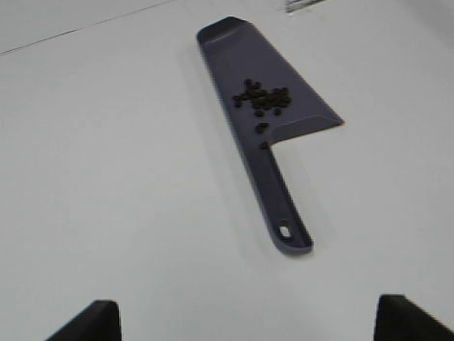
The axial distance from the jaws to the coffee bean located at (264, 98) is forty-two centimetres.
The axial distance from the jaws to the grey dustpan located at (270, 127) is thirty-nine centimetres.
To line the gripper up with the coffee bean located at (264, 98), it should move three centimetres right and zero centimetres up.
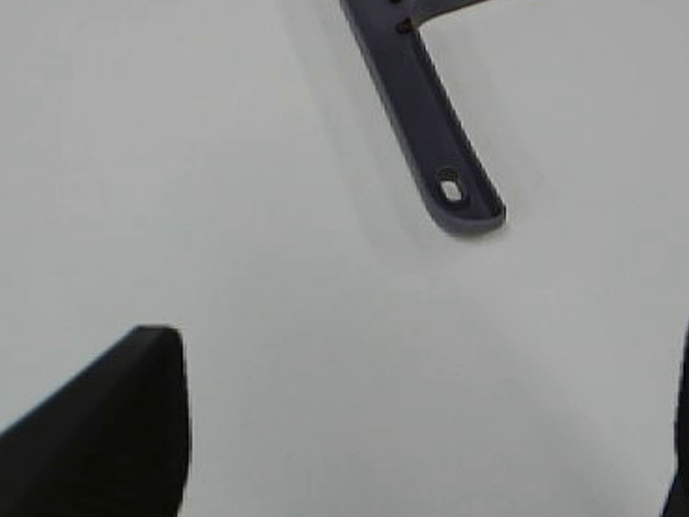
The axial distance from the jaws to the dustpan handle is thirty centimetres.
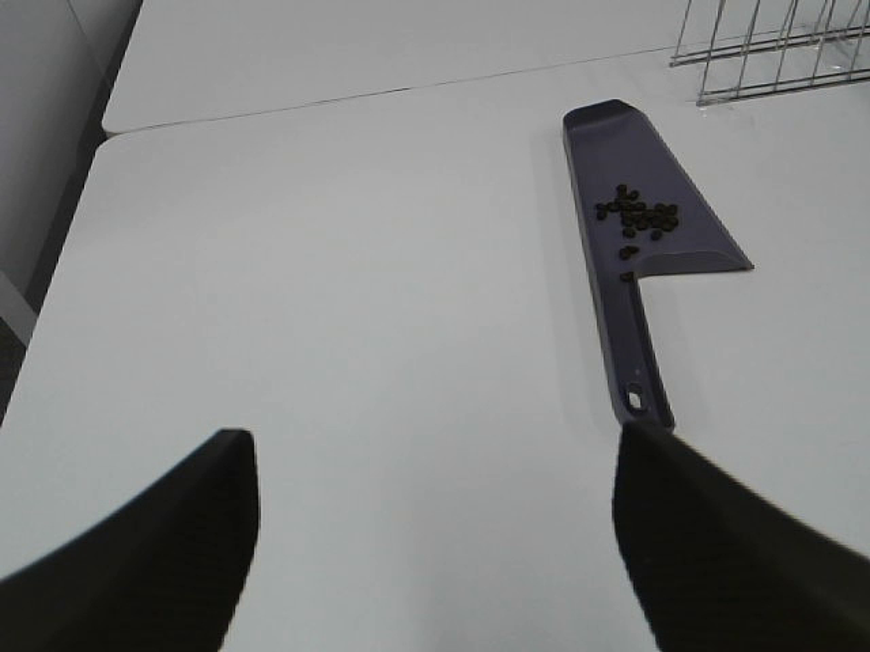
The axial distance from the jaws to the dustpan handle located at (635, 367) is twenty-seven centimetres.
